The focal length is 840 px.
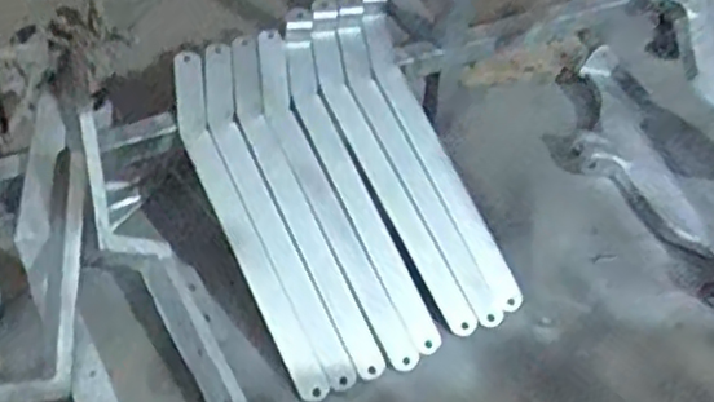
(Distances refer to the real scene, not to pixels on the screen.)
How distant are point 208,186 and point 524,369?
36.9 centimetres

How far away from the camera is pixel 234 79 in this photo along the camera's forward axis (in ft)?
3.021

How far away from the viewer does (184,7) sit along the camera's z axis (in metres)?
1.333

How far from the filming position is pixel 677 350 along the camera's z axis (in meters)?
0.862

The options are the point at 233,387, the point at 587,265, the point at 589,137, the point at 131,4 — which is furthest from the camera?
the point at 131,4

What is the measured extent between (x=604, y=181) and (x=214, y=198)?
0.478 meters

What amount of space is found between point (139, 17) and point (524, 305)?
2.540 ft

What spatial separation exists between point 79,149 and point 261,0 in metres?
0.611

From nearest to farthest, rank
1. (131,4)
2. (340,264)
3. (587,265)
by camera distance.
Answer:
1. (340,264)
2. (587,265)
3. (131,4)

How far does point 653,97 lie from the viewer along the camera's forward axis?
1.107 meters

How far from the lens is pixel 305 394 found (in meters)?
0.815

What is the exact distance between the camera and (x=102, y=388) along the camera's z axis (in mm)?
740

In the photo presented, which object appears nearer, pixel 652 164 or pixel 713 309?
pixel 713 309

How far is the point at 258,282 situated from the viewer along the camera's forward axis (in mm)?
842

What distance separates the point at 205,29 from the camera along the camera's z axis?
1343mm

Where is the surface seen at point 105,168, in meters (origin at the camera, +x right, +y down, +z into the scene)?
(-0.260, -0.033, 0.856)

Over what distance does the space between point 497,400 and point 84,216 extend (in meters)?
0.437

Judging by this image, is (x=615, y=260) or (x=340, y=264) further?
(x=615, y=260)

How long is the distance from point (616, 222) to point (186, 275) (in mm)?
499

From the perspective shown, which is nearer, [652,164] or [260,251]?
[260,251]

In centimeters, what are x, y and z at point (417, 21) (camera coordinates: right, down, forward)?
(7.8, -23.5, 110.4)

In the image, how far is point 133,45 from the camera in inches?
48.56

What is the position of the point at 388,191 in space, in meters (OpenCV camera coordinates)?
(0.034, -0.010, 0.915)
